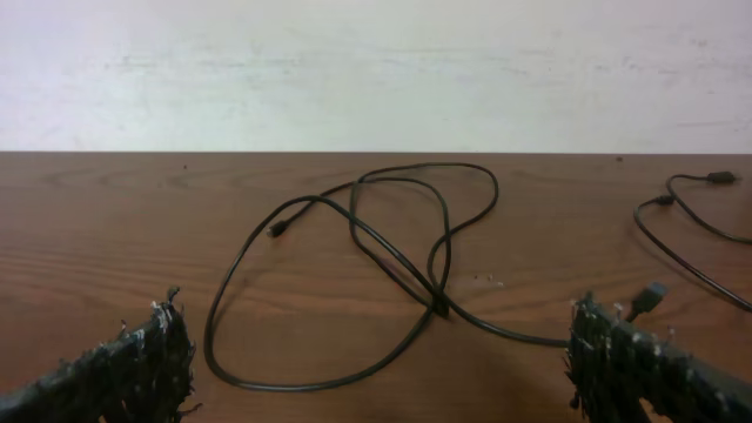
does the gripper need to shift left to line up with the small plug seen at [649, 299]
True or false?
false
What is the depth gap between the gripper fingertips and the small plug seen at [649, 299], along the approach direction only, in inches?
7.1 inches
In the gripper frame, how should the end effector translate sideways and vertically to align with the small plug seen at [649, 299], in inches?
8.9 inches to the right and 4.9 inches down
